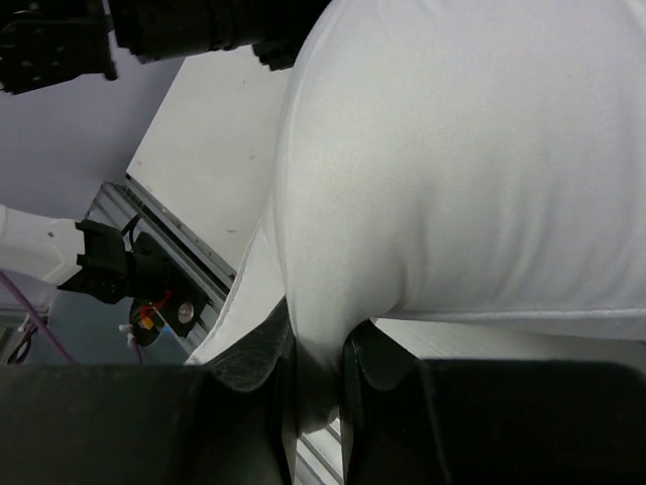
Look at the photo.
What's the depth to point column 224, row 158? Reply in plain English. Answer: It's about 22.9 inches away.
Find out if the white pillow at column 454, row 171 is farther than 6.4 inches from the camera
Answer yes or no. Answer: no
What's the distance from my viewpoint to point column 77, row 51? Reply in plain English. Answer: 9.4 inches or so.
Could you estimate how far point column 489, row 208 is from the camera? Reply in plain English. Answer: The depth is 5.0 inches.
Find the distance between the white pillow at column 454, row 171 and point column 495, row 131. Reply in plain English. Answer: It comes to 0.7 inches.
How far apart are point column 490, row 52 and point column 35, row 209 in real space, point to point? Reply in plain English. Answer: Looks like 31.5 inches.
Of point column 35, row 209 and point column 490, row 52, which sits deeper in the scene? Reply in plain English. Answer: Probably point column 35, row 209.
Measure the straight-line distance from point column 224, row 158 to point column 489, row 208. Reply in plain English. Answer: About 20.0 inches apart.
